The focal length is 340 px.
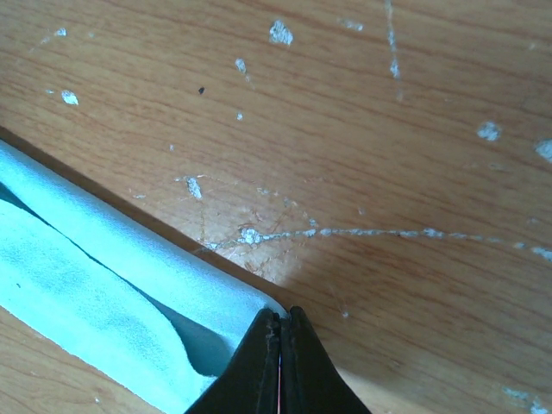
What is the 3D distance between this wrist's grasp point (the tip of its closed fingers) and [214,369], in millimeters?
30

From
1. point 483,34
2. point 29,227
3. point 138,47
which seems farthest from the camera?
point 29,227

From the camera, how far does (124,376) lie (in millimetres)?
118

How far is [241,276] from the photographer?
98 millimetres

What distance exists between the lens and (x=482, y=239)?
7.7 centimetres

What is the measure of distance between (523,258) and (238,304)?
7.3cm

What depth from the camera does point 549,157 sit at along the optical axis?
0.231 feet

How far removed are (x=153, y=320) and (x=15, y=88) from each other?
8.6cm

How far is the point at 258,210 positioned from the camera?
9.2 centimetres

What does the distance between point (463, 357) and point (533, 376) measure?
0.61 inches

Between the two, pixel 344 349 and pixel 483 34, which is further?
pixel 344 349

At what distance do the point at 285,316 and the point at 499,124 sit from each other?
2.75 inches

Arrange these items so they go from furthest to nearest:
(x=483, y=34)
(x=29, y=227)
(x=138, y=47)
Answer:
(x=29, y=227)
(x=138, y=47)
(x=483, y=34)

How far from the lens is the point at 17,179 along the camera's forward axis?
107mm

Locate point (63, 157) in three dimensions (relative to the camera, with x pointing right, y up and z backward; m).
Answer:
(-0.068, 0.015, -0.107)

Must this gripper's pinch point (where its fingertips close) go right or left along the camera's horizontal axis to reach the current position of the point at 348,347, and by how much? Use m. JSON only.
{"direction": "right", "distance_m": 0.019}

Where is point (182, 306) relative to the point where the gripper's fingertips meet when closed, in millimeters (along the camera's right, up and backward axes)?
(-30, 1, -8)

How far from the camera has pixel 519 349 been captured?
0.080 m

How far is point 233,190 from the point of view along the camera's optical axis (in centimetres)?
9.3

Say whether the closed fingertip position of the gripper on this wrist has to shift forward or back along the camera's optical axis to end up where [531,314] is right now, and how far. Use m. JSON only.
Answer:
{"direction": "back", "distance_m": 0.018}

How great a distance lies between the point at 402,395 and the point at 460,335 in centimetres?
2.4

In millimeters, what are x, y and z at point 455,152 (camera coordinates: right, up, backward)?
(40, 12, -75)

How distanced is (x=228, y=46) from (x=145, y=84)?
0.088 ft

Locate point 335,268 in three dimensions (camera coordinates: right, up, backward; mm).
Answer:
(16, -17, -89)

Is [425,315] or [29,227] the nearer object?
[425,315]

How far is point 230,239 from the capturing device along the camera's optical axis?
3.79 inches
